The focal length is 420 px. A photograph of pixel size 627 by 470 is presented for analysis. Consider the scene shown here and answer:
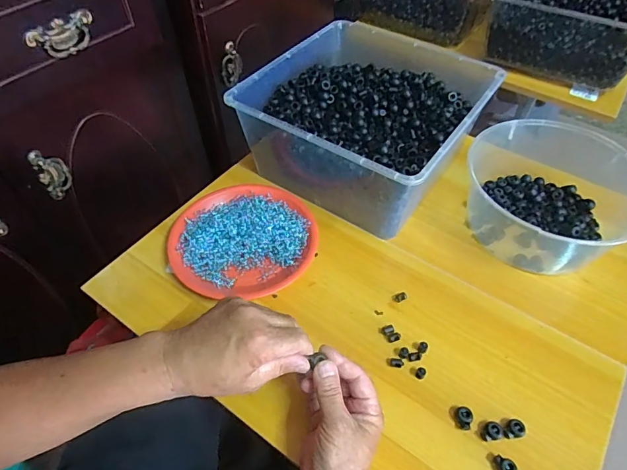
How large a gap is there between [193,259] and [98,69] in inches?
12.45

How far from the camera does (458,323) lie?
51.8 cm

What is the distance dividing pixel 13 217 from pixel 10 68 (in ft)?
0.907

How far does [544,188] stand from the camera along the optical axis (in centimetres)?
65.0

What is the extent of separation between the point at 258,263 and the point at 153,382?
243 mm

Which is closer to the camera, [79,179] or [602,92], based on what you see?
[79,179]

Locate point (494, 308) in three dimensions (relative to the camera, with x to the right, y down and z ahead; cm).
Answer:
(22.6, 9.2, 53.0)

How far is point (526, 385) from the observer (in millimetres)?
471

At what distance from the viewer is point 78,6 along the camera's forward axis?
1.832 feet

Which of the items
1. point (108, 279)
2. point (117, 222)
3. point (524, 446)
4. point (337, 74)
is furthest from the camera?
point (117, 222)

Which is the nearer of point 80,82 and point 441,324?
point 441,324

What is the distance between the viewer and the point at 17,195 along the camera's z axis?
69.4cm

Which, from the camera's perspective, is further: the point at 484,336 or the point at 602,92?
the point at 602,92

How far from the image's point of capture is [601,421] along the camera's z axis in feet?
1.468

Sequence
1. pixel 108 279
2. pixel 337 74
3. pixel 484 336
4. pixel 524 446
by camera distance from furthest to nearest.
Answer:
pixel 337 74
pixel 108 279
pixel 484 336
pixel 524 446

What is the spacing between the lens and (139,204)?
0.811 meters

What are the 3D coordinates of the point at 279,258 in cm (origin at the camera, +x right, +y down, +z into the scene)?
(-4.5, 3.2, 57.0)

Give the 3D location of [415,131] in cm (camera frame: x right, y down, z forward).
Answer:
(15.0, -15.3, 62.7)

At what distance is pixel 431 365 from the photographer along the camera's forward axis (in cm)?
48.4

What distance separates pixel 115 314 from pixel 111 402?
0.208 meters

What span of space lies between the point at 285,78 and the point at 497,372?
52.2cm

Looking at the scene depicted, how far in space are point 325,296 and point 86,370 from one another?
0.928ft

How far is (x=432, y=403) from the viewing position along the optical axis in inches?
18.06
